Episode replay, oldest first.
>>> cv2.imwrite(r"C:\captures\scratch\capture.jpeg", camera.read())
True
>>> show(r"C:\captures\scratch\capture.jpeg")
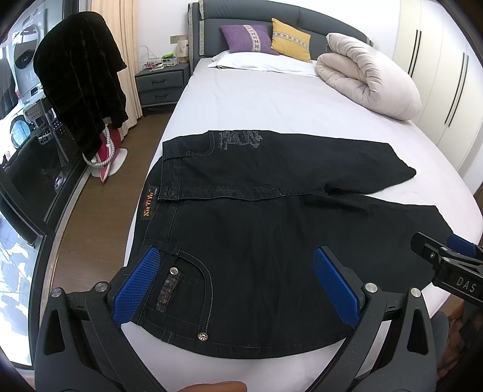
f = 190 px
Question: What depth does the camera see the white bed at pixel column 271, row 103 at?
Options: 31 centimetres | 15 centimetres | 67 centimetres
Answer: 67 centimetres

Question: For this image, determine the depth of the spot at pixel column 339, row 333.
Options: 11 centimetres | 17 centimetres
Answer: 17 centimetres

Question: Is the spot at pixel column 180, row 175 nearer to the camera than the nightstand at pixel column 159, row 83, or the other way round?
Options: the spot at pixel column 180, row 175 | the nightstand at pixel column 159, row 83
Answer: the spot at pixel column 180, row 175

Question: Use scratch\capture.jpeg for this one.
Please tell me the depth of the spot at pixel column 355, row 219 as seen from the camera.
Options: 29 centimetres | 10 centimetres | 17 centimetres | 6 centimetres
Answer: 29 centimetres

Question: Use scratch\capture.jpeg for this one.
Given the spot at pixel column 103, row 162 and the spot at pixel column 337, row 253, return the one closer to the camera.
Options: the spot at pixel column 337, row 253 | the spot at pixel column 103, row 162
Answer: the spot at pixel column 337, row 253

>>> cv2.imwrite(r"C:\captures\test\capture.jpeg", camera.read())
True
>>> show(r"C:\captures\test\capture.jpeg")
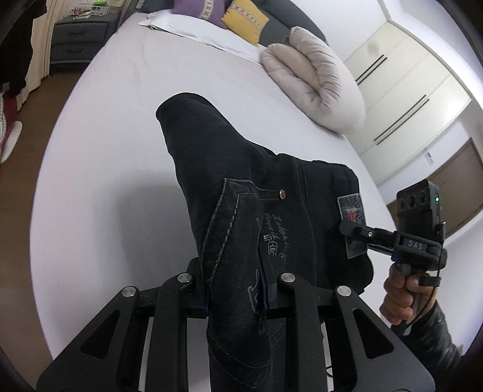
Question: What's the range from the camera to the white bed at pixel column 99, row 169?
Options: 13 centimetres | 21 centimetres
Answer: 21 centimetres

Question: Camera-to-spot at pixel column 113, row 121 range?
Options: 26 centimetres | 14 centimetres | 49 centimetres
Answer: 26 centimetres

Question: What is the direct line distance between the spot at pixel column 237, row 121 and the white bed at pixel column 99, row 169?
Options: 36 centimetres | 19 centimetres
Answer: 36 centimetres

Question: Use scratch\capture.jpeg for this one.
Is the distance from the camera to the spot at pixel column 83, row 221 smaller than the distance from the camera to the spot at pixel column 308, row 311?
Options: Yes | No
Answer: No

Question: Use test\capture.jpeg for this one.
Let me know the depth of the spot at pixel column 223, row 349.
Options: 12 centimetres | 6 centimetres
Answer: 6 centimetres

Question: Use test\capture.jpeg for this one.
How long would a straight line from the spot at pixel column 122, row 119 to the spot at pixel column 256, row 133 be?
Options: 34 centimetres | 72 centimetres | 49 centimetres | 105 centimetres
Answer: 34 centimetres

